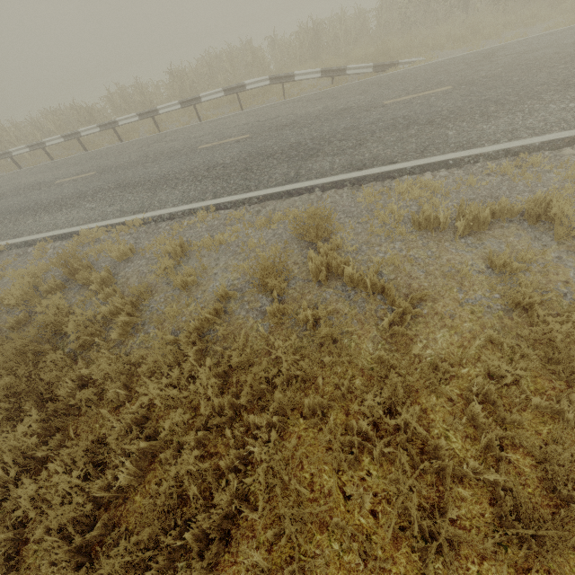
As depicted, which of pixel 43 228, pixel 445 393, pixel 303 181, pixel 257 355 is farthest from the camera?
pixel 43 228

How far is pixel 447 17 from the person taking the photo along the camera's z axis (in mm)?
13742

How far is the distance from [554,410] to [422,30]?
18333 mm

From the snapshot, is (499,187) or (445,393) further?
(499,187)

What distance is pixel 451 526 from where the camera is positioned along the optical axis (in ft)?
7.15

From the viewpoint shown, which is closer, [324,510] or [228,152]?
[324,510]

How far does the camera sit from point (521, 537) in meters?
2.17

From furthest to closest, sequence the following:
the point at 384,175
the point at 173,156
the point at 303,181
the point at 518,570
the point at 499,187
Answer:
the point at 173,156 → the point at 303,181 → the point at 384,175 → the point at 499,187 → the point at 518,570

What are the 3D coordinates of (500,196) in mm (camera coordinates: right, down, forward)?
(3537, -1512, 4766)

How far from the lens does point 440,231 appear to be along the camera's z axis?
4.52 m

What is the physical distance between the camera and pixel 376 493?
2.66 m

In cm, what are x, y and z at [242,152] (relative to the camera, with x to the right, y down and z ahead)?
(-130, -388, 825)

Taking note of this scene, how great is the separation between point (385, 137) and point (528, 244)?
4.23 meters

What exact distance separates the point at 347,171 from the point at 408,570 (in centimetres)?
621

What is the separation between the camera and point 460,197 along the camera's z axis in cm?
500

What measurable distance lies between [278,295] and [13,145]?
20.8 metres

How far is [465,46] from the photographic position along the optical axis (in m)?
11.1

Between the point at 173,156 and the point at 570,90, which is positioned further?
the point at 173,156

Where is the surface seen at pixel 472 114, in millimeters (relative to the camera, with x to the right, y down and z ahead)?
(4179, -3915, 6508)

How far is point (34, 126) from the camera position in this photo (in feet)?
57.2

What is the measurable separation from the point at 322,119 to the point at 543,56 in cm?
607

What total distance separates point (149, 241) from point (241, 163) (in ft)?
10.6
